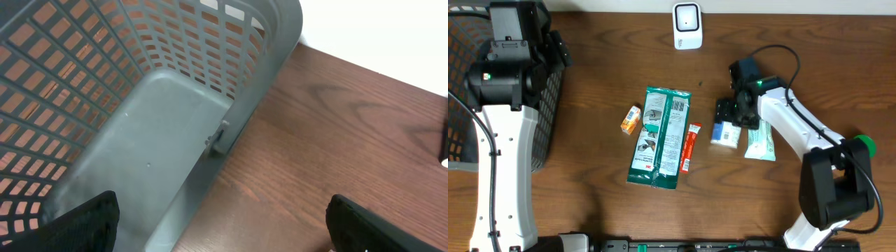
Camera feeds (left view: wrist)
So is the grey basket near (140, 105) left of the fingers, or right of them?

From what I can see, left.

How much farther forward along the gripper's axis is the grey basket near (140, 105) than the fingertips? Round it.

Around 36 cm forward.

